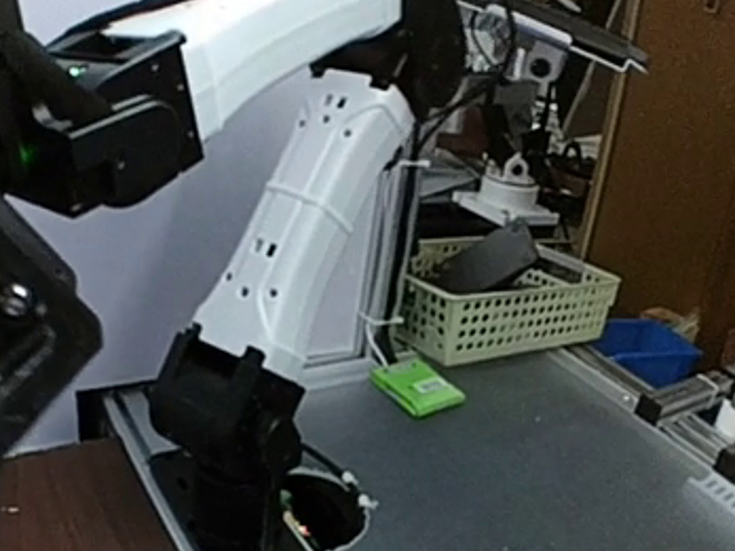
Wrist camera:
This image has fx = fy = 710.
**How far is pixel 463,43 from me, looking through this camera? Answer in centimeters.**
approx. 44 centimeters

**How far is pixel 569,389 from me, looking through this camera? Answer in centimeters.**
approx. 75 centimeters

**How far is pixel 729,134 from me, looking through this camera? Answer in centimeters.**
approx. 252 centimeters

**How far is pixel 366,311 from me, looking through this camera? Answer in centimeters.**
approx. 74 centimeters

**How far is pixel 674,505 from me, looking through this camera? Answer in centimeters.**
approx. 58 centimeters

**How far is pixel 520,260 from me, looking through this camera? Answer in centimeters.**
approx. 75 centimeters

